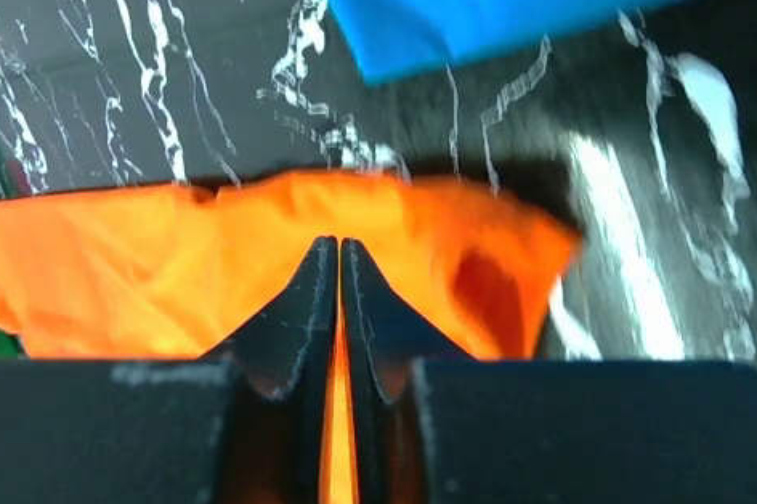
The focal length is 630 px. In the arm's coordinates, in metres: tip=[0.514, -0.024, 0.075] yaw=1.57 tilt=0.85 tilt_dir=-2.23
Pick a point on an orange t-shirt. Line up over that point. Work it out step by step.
Orange t-shirt: pixel (116, 259)
Going straight down, the gripper lands at: (459, 180)
Gap right in the picture ≈ -0.243 m
Gap up in the picture ≈ -0.125 m
Picture right, in the arm's axes = (cos(yaw), sin(yaw)) = (cos(1.57), sin(1.57)) = (0.001, 1.000)
Picture up, in the arm's axes = (-sin(yaw), cos(yaw)) = (-1.000, 0.001)
Move = gap right × picture right + gap up × picture up = -0.243 × (0.001, 1.000) + (-0.125) × (-1.000, 0.001) = (0.125, -0.243) m
Target = tip + move = (0.514, -0.024) + (0.125, -0.243) = (0.639, -0.267) m
Length of the move = √(0.125² + (-0.243)²) = 0.273 m
Lined up already (within 0.02 m)? 0.273 ≥ 0.02, so no
